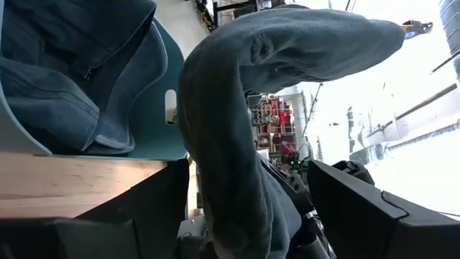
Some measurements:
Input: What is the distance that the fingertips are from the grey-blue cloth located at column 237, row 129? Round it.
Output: 0.04 meters.
